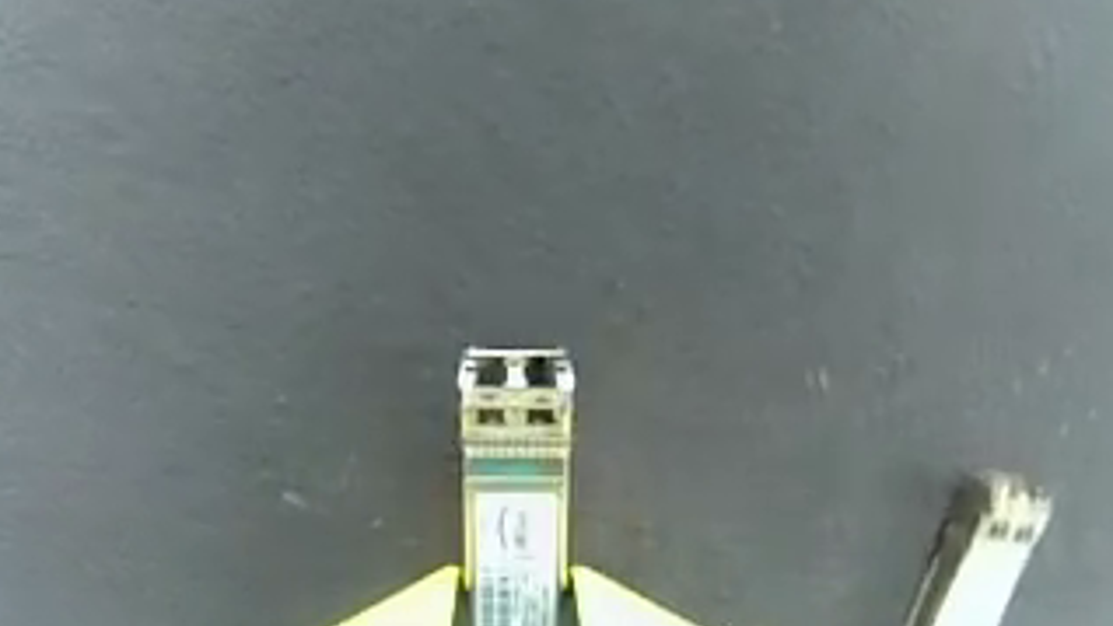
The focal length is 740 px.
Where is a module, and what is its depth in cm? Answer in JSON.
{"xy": [512, 459], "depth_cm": 9.8}
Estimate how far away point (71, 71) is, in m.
0.101
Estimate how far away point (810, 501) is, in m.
0.102
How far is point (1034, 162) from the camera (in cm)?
9.6
